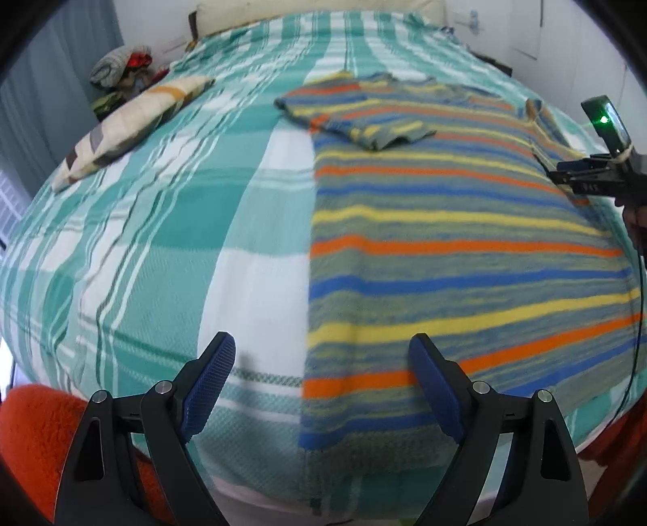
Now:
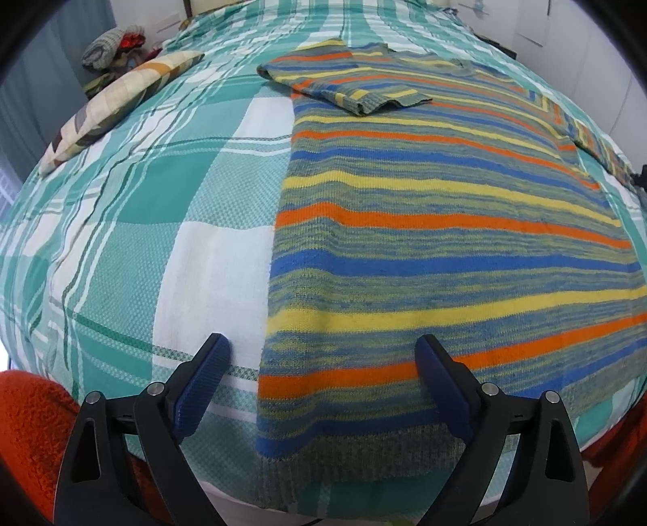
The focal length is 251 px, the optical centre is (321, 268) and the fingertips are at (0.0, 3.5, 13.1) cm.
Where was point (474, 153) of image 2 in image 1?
[474, 183]
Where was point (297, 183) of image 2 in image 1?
[325, 217]
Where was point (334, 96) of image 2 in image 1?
[350, 132]
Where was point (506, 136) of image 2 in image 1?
[502, 163]
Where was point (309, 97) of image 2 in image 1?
[325, 131]
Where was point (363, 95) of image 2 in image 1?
[375, 130]
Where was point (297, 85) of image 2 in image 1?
[314, 120]
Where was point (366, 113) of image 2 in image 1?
[379, 148]
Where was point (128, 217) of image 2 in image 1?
[163, 240]
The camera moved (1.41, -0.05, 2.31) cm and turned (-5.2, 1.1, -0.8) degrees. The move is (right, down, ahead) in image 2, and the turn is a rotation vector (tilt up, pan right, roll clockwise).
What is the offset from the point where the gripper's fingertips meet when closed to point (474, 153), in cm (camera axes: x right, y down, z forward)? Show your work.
Match in image 1: (474, 183)
Lens distortion: too large to triangulate
Depth ~ 15.1 cm
Right of the camera ~ 11.7 cm
Down from the camera ~ -8.8 cm
From the fingertips = (right, down, depth) - fingertips = (11.7, -8.8, 15.1) - (0.0, 3.5, 13.1) = (11.7, -12.3, 2.0) cm
Between the fingers? no
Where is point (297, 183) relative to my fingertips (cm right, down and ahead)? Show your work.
Match in image 1: (325, 217)
Lens distortion: small
Corrected for the turn = (325, 217) rotated by (5.2, -1.1, 0.8) degrees = (321, 193)
Disparity in x = 321 - 297 = 24 px
Pixels from centre = 321 - 321 = 0 px
Depth = (focal length * move right - pixels from centre * move ahead) / disparity = (251 * 1.41 - 0 * 2.31) / 24 = (353.91 - 0) / 24 = 353.91 / 24 = 14.7 cm
Right of the camera ~ -1.5 cm
Down from the camera ~ -5.3 cm
From the fingertips = (right, down, depth) - fingertips = (-1.5, -5.3, 14.7) - (0.0, 3.5, 13.1) = (-1.5, -8.8, 1.6) cm
Between the fingers? no
